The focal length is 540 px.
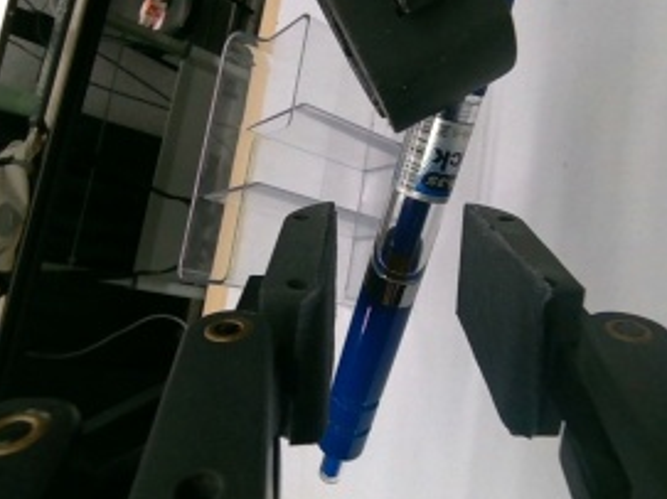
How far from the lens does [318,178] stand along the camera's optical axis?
24.4cm

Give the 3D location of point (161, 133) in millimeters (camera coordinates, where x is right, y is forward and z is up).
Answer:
(-644, 2041, 435)

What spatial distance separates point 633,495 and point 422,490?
0.690 ft

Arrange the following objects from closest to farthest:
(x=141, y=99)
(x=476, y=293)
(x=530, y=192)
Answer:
(x=476, y=293) < (x=530, y=192) < (x=141, y=99)

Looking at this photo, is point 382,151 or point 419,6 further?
point 382,151

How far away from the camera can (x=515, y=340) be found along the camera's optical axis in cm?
8.6

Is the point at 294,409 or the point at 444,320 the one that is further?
the point at 444,320

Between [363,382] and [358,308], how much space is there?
1.7 cm

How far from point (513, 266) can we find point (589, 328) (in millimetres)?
17

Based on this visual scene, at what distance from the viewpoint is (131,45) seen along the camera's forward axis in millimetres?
1961

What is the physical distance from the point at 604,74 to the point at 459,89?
0.521 ft

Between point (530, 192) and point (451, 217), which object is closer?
point (530, 192)

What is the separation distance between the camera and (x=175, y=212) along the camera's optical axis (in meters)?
1.696

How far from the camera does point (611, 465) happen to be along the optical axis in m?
0.060

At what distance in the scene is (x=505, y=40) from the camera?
8.1 cm

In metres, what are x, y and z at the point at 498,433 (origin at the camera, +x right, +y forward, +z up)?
(0.068, 0.216, -0.076)

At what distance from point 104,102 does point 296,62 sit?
6.156 ft

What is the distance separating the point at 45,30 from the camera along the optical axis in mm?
1583

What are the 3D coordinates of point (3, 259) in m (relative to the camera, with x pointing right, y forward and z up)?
(-0.662, 1.111, -0.020)

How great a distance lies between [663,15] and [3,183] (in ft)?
3.917

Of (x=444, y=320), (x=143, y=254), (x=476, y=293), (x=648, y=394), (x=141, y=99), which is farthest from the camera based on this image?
(x=141, y=99)

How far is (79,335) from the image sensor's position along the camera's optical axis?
1.725 metres

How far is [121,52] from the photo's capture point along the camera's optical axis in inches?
76.57
